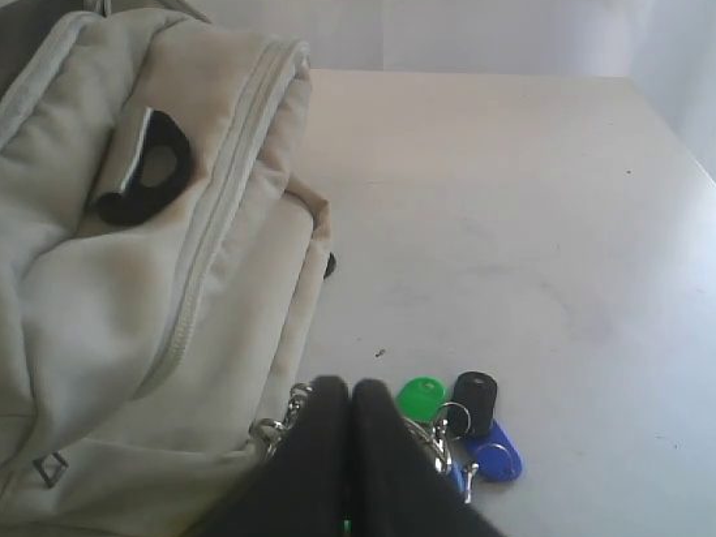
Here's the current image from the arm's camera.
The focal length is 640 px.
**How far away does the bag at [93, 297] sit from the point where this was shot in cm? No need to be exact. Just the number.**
19

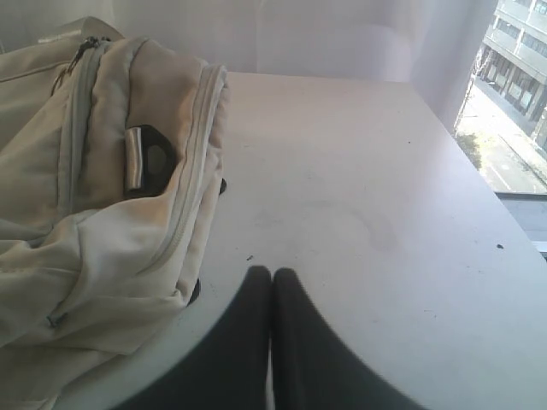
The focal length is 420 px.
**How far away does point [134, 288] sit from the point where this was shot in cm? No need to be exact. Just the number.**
22

